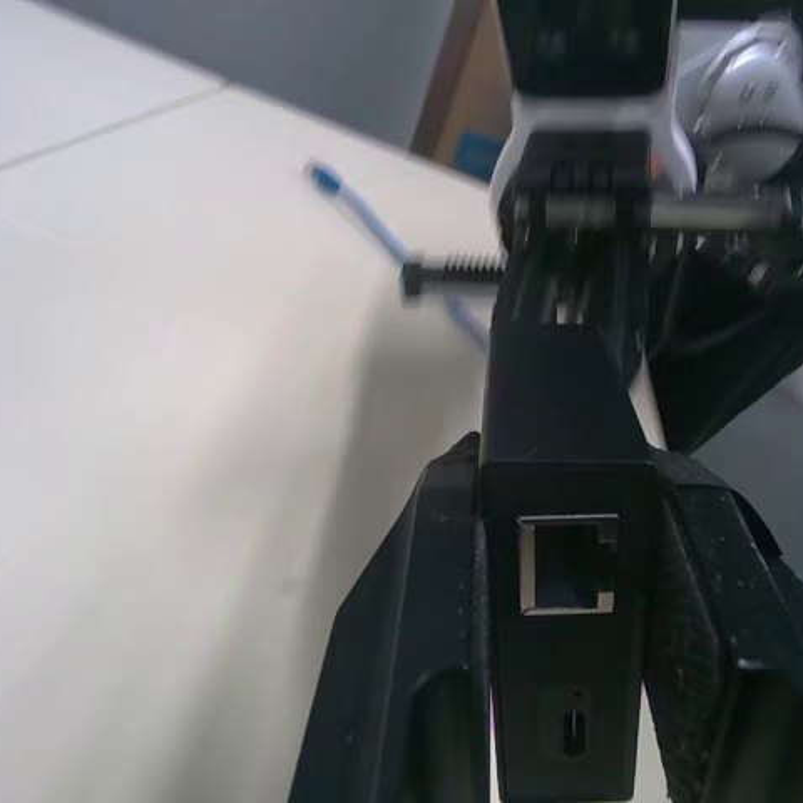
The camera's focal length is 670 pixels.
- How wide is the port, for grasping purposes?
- 11 mm.
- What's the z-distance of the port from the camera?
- 75 mm.
